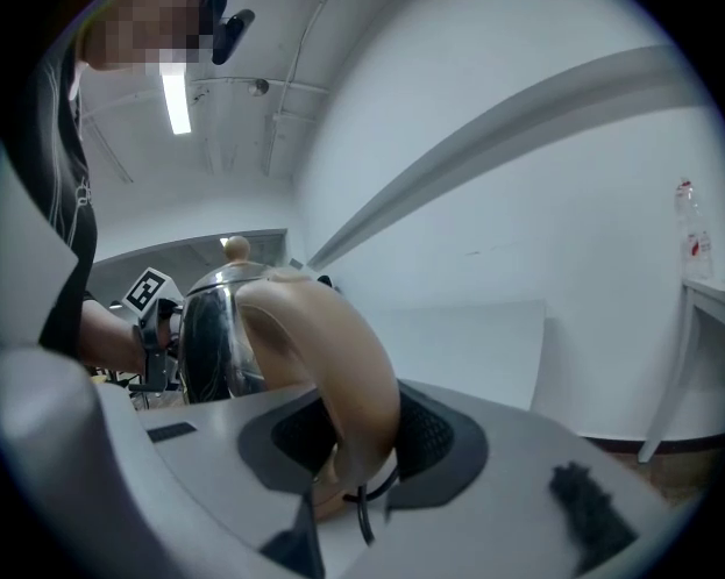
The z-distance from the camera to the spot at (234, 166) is 210.2 cm.
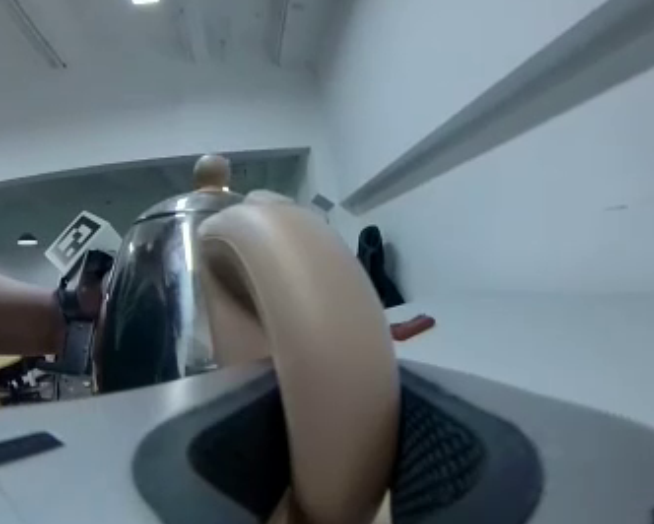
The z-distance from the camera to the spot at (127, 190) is 483.2 cm.
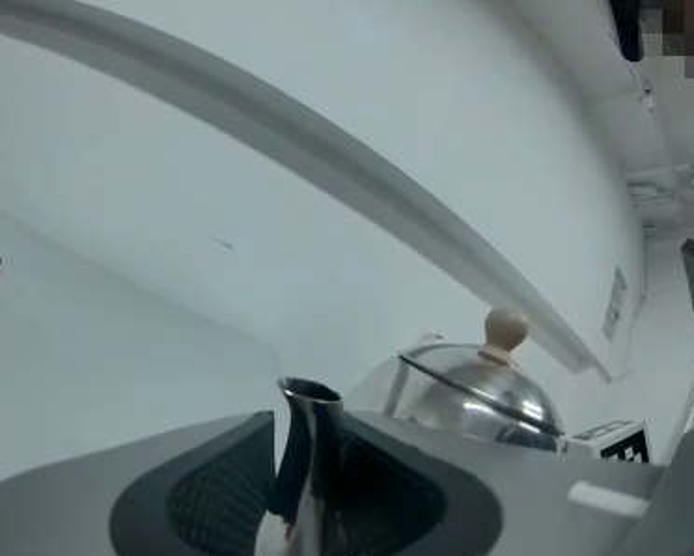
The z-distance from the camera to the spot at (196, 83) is 77.1 cm.
